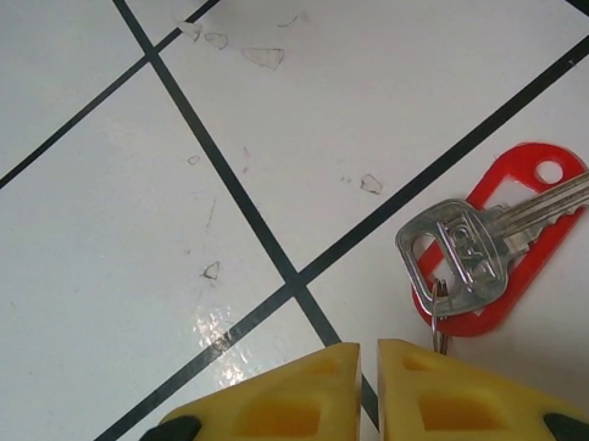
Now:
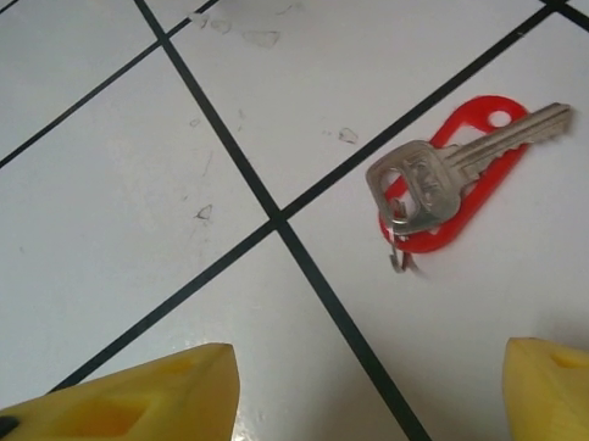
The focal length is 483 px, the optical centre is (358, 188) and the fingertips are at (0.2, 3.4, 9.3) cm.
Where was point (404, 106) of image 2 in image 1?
[434, 150]
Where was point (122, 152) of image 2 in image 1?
[114, 192]
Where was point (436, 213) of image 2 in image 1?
[480, 293]
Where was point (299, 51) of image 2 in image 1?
[308, 75]
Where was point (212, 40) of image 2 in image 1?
[207, 57]
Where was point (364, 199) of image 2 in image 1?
[393, 263]
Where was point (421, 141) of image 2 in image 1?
[458, 201]
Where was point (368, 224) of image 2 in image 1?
[400, 295]
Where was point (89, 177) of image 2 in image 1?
[80, 220]
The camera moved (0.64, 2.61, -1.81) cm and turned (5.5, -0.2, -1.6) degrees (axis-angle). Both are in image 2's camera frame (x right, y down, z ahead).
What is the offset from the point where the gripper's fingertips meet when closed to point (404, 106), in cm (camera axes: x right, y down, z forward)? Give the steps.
Match in image 1: (434, 150)
Lens distortion: small
Without the rotation = (434, 150) rotated by (-5.5, 0.2, 1.6) degrees = (436, 199)
Disparity in y = 199 - 106 = 93 px
Pixels from centre = 199 - 188 = 11 px
Depth = (focal length × move down - pixels from centre × move ahead) / disparity = (483 × 2.61 - 11 × (-1.81)) / 93 = (1260.63 - (-19.91)) / 93 = 1280.54 / 93 = 13.8 cm
Right of the camera = (x - centre x) × depth / focal length = (404 - 358) × 13.8 / 483 = 1.3 cm
Down from the camera = (y - centre y) × depth / focal length = (106 - 188) × 13.8 / 483 = -2.3 cm
Offset = (right, down, depth) - fingertips = (1.3, -2.3, 13.8) - (0.2, 3.4, 9.3) = (1.1, -5.7, 4.5) cm
Would closing now pinch that exact spot? no
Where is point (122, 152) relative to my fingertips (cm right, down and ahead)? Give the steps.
Match in image 1: (114, 192)
Lens distortion: small
Without the rotation = (114, 192) rotated by (-5.5, 0.2, 1.6) degrees = (114, 232)
Disparity in y = 232 - 152 = 80 px
Pixels from centre = 232 - 188 = 44 px
Depth = (focal length × move down - pixels from centre × move ahead) / disparity = (483 × 2.61 - 44 × (-1.81)) / 80 = (1260.63 - (-79.64)) / 80 = 1340.27 / 80 = 16.8 cm
Right of the camera = (x - centre x) × depth / focal length = (122 - 358) × 16.8 / 483 = -8.2 cm
Down from the camera = (y - centre y) × depth / focal length = (152 - 188) × 16.8 / 483 = -1.3 cm
Offset = (right, down, depth) - fingertips = (-8.2, -1.3, 16.8) - (0.2, 3.4, 9.3) = (-8.4, -4.7, 7.5) cm
Would closing now pinch that exact spot? no
